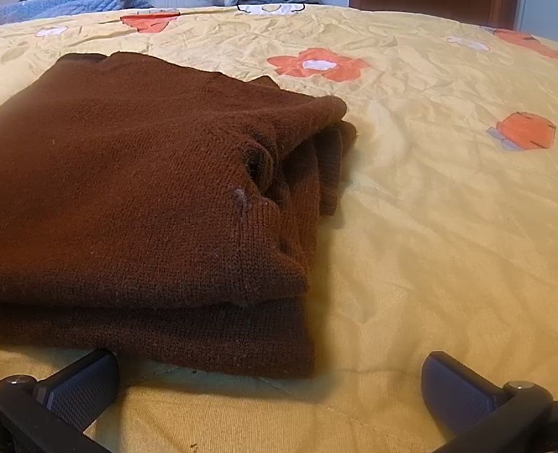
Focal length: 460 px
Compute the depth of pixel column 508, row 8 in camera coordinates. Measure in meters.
1.222 m

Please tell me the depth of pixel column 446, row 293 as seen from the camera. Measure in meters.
0.174 m

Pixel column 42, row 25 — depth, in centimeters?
64.2 cm

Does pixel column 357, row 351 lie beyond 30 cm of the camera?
No

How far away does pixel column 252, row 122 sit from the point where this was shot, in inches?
7.3 in

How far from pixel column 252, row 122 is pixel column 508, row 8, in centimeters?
143.7 cm

